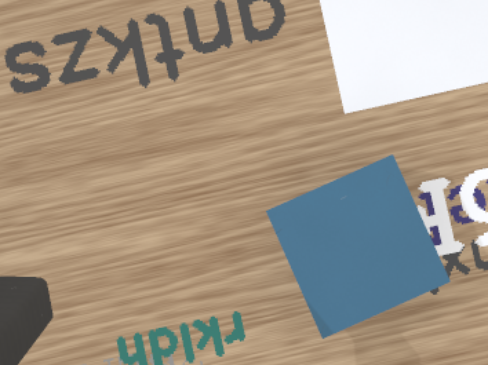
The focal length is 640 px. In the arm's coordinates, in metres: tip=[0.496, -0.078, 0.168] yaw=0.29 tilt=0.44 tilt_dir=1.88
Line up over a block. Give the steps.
Block: pixel (357, 247)
Going straight down, the gripper lands at: (310, 269)
Error right in the picture ≈ 0.013 m
Error up in the picture ≈ 0.006 m
Picture right, in the arm's axes = (cos(yaw), sin(yaw)) = (cos(0.29), sin(0.29)) = (0.958, 0.286)
Picture up, in the arm's axes = (-sin(yaw), cos(yaw)) = (-0.286, 0.958)
Move = error right × picture right + error up × picture up = 0.013 × (0.958, 0.286) + 0.006 × (-0.286, 0.958) = (0.011, 0.009) m
New position = tip + move = (0.496, -0.078) + (0.011, 0.009) = (0.507, -0.069) m
Distance to move = √(0.011² + 0.009²) = 0.014 m
Lined up before moving (within 0.02 m)? 0.014 < 0.02, so yes
